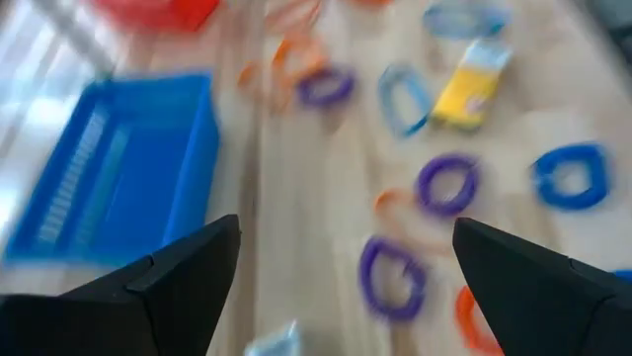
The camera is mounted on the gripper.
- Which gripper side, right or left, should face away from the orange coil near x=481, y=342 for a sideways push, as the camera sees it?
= left
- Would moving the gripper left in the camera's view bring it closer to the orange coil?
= no
